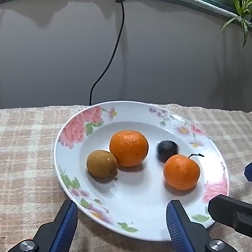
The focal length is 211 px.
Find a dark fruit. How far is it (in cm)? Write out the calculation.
Location: (167, 150)
Opposite edges: (157, 156), (175, 142)
Apparent span = √((175 − 157)² + (156 − 142)²) = 23 px
Actual span ≈ 2.5 cm
Distance = focal length × actual span / apparent span = 211 × 2.5 / 23 = 22.9 cm
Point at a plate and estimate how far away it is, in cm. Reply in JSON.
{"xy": [71, 190], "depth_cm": 15.8}
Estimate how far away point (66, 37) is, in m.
0.356
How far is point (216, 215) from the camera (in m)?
0.126
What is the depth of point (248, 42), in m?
0.440
